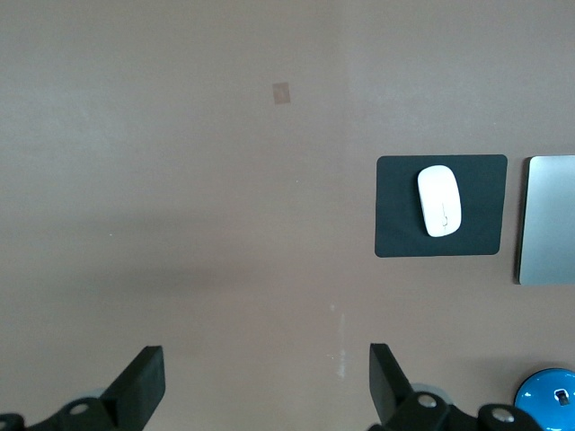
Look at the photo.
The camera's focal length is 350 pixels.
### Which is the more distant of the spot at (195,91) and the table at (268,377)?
The table at (268,377)

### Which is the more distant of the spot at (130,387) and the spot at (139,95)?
The spot at (139,95)

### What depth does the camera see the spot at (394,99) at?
Roughly 0.515 m

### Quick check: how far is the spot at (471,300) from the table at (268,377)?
Roughly 0.373 m

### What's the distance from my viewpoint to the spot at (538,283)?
Roughly 0.579 m

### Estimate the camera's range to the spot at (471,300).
Roughly 0.586 m

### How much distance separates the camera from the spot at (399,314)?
Roughly 0.588 m

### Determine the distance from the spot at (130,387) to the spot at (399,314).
Roughly 0.537 m

